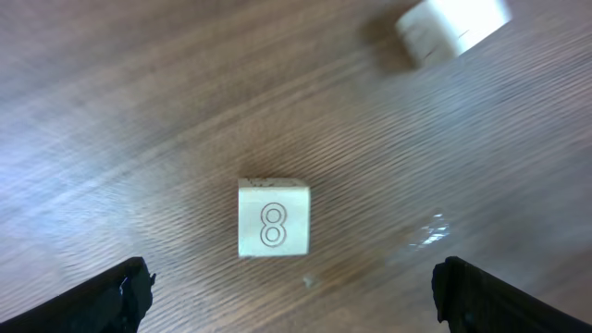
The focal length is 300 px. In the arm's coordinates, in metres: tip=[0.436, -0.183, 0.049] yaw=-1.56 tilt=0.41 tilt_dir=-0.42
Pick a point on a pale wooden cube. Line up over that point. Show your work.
Pale wooden cube: pixel (274, 198)
Going straight down, the gripper lands at: (280, 237)
Offset right in the picture ~ -0.003 m
Offset up in the picture ~ 0.017 m
Picture right, in the arm's axes = (cos(yaw), sin(yaw)) = (cos(-1.56), sin(-1.56)) = (0.011, -1.000)
Picture up, in the arm's axes = (-sin(yaw), cos(yaw)) = (1.000, 0.011)
Move = offset right * picture right + offset up * picture up = -0.003 * (0.011, -1.000) + 0.017 * (1.000, 0.011) = (0.017, 0.003) m
New position = tip + move = (0.436, -0.183) + (0.017, 0.003) = (0.453, -0.180) m
Length of the move = sqrt(0.017**2 + 0.003**2) = 0.017 m
Lined up already (within 0.02 m)? 0.017 < 0.02, so yes
